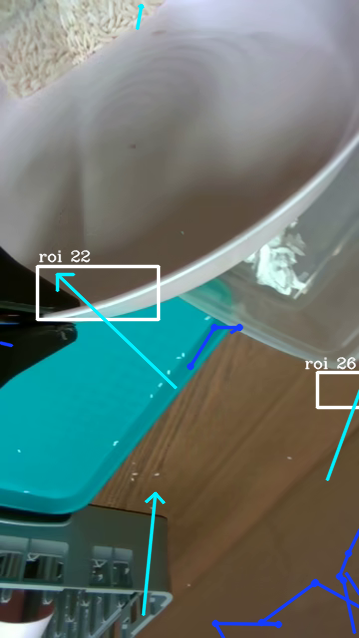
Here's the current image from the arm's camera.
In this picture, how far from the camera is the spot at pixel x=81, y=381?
Roughly 0.364 m.

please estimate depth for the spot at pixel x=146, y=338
Close to 0.349 m.

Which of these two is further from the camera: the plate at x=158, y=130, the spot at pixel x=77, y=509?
Farther: the spot at pixel x=77, y=509

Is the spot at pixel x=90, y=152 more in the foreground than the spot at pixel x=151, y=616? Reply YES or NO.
YES

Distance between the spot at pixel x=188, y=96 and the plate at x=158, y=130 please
0.017 m

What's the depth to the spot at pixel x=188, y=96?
Looks like 0.113 m.

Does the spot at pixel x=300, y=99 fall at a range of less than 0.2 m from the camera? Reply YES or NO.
YES

